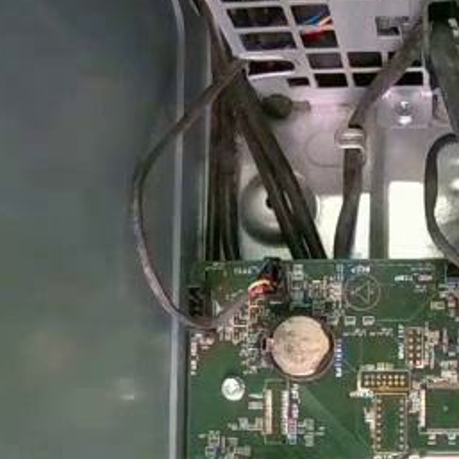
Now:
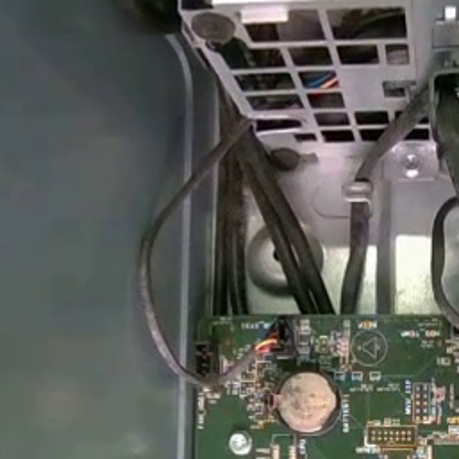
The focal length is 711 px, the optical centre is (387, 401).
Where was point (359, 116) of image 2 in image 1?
[352, 58]
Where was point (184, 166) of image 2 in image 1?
[176, 108]
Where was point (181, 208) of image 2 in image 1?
[173, 150]
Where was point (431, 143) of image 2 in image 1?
[424, 87]
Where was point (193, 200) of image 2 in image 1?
[185, 146]
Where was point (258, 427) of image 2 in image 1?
[250, 373]
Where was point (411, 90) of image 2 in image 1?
[404, 27]
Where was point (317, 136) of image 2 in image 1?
[310, 80]
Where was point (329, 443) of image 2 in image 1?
[322, 388]
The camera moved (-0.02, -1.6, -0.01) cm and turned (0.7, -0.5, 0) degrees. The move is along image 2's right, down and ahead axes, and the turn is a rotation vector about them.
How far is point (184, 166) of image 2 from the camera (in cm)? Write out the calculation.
Match in image 1: (176, 108)
Lens distortion: small
Without the rotation = (176, 108) rotated by (-0.7, 0.5, 0) degrees = (184, 119)
Parallax in y = 119 - 166 = -47 px
Pixels from centre = 119 - 401 = -282 px
Depth = (focal length · move down - pixels from centre · move ahead) / parallax = (711 · (-1.6) - (-282) · (-0.01)) / (-47) = (-1137.6 - 2.82) / (-47) = -1140.42 / (-47) = 24.3 cm
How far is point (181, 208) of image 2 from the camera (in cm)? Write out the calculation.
Match in image 1: (173, 150)
Lens distortion: small
Without the rotation = (173, 150) rotated by (-0.7, 0.5, 0) degrees = (181, 160)
Parallax in y = 160 - 208 = -48 px
Pixels from centre = 160 - 401 = -241 px
Depth = (focal length · move down - pixels from centre · move ahead) / parallax = (711 · (-1.6) - (-241) · (-0.01)) / (-48) = (-1137.6 - 2.41) / (-48) = -1140.01 / (-48) = 23.8 cm
